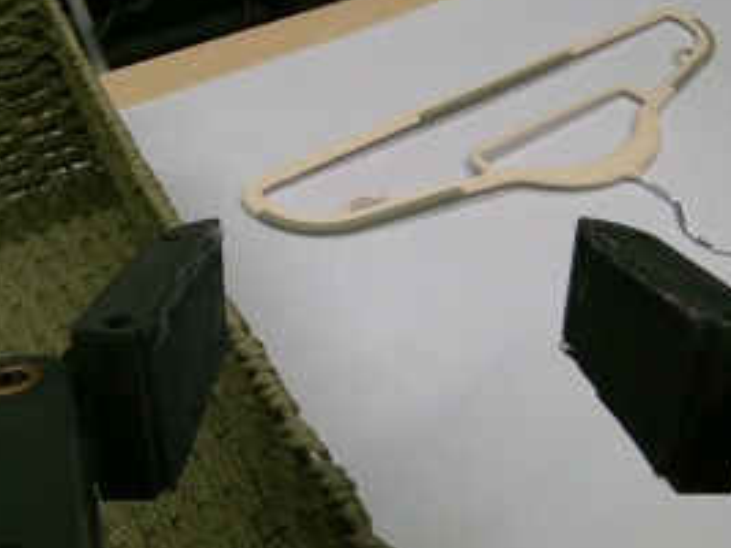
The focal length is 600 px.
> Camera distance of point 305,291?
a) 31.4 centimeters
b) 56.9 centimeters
a
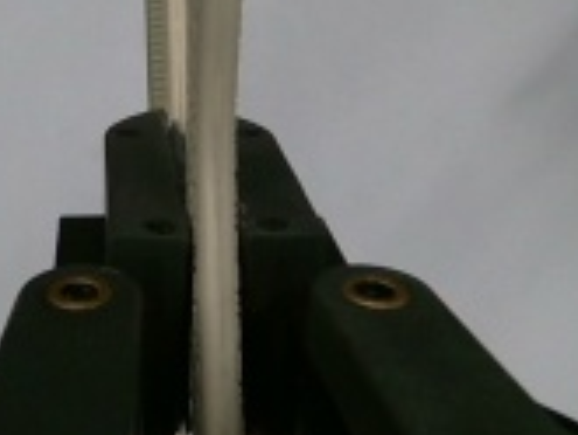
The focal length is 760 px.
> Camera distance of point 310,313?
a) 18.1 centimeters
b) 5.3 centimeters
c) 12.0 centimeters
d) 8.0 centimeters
d
